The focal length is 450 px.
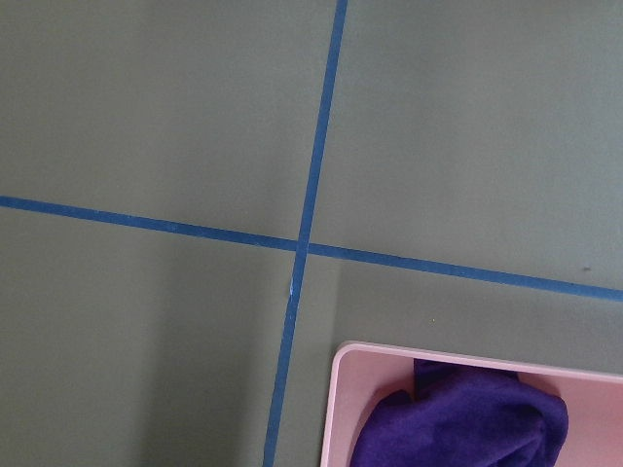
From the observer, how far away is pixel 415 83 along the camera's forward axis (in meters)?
0.438

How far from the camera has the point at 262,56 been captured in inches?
17.27

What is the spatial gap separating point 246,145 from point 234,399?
0.234m

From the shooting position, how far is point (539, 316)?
41.4 centimetres

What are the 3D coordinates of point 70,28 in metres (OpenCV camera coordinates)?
(-0.237, -0.200, 0.439)

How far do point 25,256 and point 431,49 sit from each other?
0.433m

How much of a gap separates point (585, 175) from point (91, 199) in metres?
0.469

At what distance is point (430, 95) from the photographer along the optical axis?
43.7 cm

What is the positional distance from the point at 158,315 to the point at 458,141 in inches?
12.80

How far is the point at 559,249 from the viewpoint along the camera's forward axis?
1.383 ft

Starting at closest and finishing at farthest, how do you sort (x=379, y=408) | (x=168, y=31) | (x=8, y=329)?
(x=379, y=408) < (x=8, y=329) < (x=168, y=31)

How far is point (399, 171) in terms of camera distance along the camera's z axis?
0.428 meters

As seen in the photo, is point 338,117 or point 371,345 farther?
point 338,117

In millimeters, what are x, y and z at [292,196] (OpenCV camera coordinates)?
(-19, -34, 424)

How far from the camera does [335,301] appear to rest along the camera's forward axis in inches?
16.29

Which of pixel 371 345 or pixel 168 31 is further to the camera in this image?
pixel 168 31

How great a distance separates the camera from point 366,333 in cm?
41.1

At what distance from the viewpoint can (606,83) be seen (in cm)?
44.1

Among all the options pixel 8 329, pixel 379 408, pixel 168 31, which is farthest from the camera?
pixel 168 31

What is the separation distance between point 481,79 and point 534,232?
15.7cm

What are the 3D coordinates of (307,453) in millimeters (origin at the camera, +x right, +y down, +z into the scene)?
(-5, 197, 398)

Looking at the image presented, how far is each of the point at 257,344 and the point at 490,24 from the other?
38.4cm
